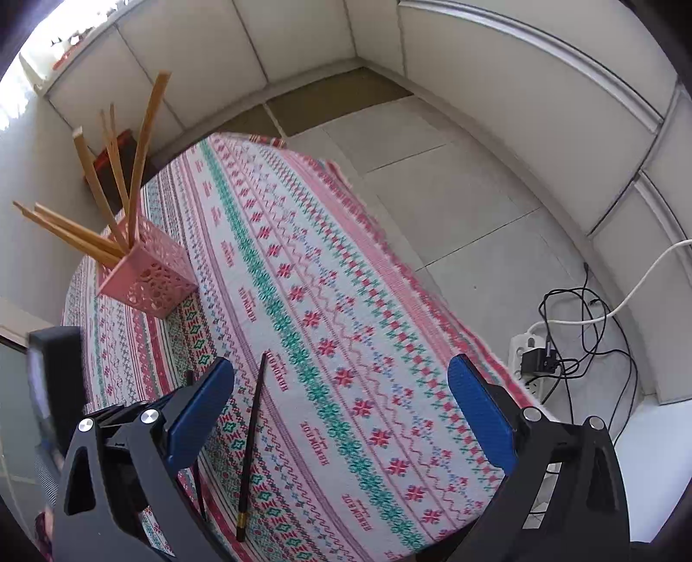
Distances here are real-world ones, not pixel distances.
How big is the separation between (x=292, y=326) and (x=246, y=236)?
0.12m

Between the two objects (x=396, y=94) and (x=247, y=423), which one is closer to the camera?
(x=247, y=423)

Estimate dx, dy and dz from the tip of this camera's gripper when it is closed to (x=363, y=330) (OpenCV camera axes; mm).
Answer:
(17, 0, 87)

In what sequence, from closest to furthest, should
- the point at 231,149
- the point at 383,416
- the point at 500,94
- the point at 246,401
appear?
the point at 383,416, the point at 246,401, the point at 231,149, the point at 500,94

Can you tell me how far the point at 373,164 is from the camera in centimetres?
64.6

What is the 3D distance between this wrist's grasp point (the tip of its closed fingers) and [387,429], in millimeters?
96

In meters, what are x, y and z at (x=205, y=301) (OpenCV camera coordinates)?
(-0.147, 0.017, 0.261)

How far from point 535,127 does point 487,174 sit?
0.682 feet

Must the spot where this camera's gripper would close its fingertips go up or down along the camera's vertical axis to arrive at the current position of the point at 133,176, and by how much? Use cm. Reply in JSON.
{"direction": "up", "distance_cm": 11.3}

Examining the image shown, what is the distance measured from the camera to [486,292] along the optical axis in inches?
18.21

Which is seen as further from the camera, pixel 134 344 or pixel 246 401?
pixel 134 344

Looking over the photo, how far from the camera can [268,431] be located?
0.20 meters

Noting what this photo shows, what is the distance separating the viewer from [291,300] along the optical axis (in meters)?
0.24

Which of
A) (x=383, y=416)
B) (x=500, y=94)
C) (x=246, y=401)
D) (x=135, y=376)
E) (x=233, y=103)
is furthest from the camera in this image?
(x=233, y=103)

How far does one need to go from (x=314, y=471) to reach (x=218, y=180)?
1.266 ft

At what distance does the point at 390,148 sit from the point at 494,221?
0.34 metres

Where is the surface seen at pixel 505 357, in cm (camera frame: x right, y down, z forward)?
(30.0, 13.2, 40.7)

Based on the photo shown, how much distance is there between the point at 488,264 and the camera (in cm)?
48.3

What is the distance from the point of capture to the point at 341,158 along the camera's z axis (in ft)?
2.23

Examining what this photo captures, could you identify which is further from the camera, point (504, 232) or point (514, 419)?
point (504, 232)

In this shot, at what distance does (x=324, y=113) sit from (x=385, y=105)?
0.714 ft

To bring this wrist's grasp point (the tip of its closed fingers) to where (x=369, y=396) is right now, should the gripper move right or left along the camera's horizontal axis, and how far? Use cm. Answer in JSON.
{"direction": "right", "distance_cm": 2.1}

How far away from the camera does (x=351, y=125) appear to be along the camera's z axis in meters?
0.74

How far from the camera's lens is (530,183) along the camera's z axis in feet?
1.64

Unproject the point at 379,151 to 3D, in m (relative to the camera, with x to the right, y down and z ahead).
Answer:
(0.104, -0.368, 0.663)

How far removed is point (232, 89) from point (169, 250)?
3.181 feet

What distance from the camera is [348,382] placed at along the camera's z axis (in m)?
0.20
